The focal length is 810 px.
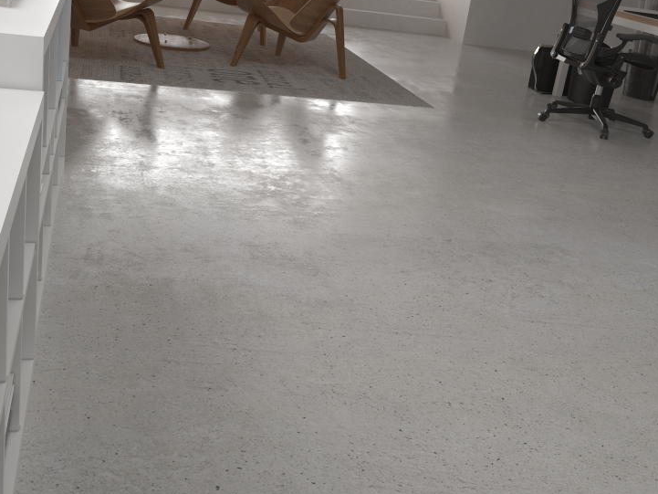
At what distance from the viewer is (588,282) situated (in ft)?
9.77

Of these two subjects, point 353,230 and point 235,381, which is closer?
point 235,381

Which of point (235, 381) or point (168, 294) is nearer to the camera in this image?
point (235, 381)

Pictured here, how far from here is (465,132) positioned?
4904 millimetres

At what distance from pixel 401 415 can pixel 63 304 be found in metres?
0.98

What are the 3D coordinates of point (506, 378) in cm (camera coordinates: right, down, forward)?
(49, 36, 226)

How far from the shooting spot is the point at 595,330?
2.62 meters

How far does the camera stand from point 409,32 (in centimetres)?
919

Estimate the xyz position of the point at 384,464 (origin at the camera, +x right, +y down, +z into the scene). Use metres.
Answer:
(0.12, 0.48, 1.83)

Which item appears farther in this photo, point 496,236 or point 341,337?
point 496,236

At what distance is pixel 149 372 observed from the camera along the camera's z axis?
6.65 feet

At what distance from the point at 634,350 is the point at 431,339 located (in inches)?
25.7

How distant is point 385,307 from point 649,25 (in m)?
3.91

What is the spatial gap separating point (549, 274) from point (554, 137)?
93.0 inches

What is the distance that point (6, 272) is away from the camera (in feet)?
4.05

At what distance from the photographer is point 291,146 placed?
4077 mm

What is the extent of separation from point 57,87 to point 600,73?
12.8ft

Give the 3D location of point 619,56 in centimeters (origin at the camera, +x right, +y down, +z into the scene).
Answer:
(188, -124, 520)

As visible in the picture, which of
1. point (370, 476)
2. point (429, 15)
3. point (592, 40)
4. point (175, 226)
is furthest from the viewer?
point (429, 15)

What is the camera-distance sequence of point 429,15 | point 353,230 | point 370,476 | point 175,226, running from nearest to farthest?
point 370,476 → point 175,226 → point 353,230 → point 429,15

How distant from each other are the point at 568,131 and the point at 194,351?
3.88 metres

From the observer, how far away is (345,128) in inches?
180

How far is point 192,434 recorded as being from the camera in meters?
1.83
